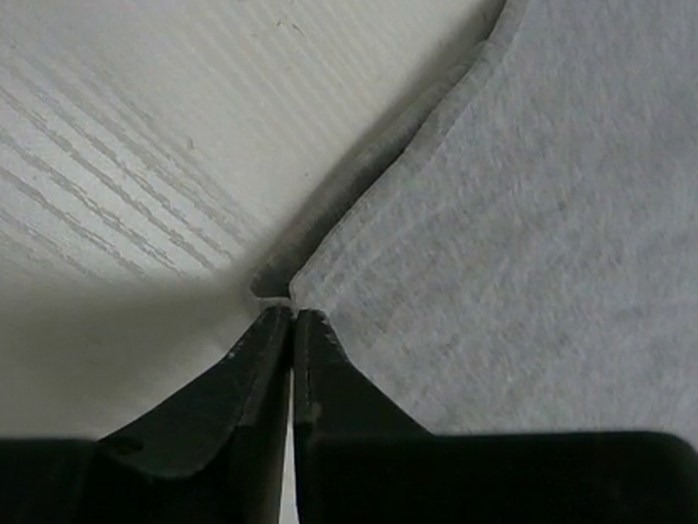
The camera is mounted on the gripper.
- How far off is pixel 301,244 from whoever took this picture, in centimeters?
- 16.6 cm
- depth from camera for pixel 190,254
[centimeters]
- 14.5 cm
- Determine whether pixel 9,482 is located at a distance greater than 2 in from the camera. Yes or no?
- No
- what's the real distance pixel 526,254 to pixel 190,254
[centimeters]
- 13.3 cm
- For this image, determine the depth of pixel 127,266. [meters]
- 0.135 m
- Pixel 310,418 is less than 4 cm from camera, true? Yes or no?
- No
